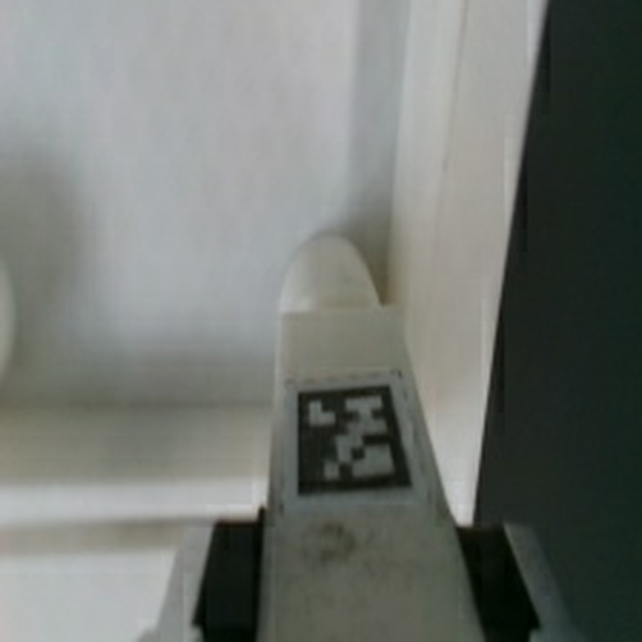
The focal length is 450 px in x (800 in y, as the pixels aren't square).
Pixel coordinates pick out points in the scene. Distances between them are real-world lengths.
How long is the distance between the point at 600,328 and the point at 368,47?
0.106 m

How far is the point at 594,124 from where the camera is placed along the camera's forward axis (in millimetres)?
152

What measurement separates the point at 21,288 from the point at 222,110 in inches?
2.81

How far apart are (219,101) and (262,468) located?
6.4 cm

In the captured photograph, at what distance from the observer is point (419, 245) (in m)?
0.125

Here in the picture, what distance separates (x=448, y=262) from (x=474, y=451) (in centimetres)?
3.7

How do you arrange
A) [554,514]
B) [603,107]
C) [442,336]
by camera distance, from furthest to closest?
[554,514], [603,107], [442,336]

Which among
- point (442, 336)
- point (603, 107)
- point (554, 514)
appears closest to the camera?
point (442, 336)

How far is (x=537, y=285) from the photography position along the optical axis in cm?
16.3

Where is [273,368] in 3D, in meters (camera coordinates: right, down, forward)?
(-0.018, 0.010, 0.158)

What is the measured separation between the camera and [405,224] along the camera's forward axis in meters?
0.134

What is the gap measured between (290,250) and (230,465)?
0.043 m

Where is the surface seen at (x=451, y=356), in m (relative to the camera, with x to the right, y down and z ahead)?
(0.037, 0.007, 0.132)

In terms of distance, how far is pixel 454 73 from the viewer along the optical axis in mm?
116

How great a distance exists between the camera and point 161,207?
0.143m

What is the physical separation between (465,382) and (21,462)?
131 mm

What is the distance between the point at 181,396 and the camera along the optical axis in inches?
6.15

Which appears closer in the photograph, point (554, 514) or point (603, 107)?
point (603, 107)

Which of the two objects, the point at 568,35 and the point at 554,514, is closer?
the point at 568,35

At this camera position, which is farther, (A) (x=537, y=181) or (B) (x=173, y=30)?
(A) (x=537, y=181)

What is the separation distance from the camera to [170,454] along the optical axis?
139mm

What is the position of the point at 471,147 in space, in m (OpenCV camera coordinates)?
(0.039, -0.025, 0.120)

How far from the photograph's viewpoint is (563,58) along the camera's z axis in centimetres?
14.6
